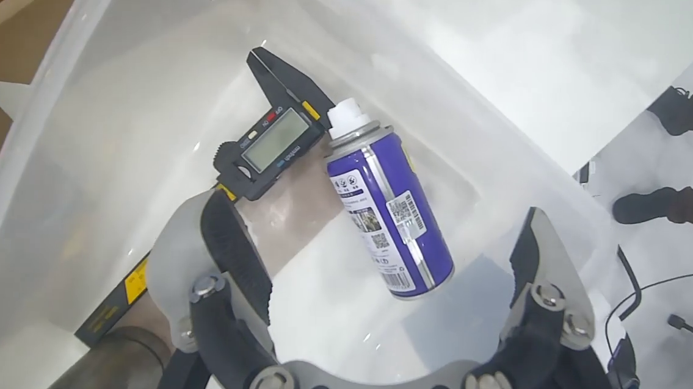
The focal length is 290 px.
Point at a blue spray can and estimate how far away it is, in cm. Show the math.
Position in the image: (387, 211)
Edges: (340, 102), (425, 293)
Size in pixels = √((425 − 340)² + (293 − 102)²) = 209 px
Real size ≈ 11.2 cm
Depth = focal length × real size / size in pixels = 290 × 11.2 / 209 = 15.5 cm
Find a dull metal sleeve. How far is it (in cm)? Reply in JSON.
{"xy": [99, 388], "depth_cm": 14.7}
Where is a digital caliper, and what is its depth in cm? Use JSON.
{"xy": [274, 153], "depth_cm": 16.6}
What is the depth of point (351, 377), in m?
0.22
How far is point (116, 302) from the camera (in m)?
0.18
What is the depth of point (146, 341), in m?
0.19
